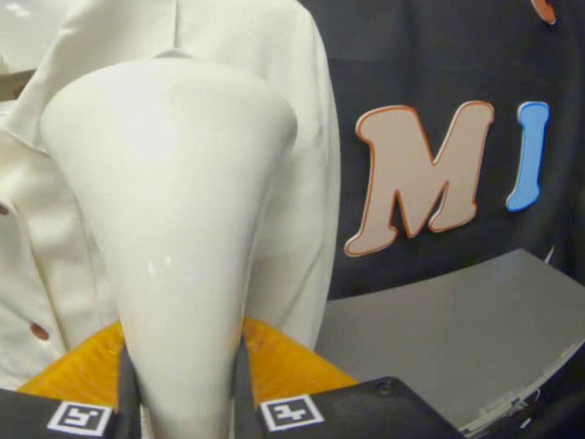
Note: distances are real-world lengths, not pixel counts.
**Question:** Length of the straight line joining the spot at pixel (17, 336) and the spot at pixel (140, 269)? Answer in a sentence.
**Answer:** It's about 6.6 inches.

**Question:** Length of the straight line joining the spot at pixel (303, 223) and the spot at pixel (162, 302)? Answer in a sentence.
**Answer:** It's about 4.3 inches.

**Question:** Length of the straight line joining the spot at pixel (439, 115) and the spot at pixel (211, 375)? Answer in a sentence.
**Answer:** It's about 25.4 inches.

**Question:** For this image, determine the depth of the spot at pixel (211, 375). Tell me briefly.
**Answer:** Approximately 3.9 inches.

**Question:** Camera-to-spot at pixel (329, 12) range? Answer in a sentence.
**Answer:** It's roughly 18.1 inches from the lens.

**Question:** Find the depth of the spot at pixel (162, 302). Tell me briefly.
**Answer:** 3.7 inches from the camera.

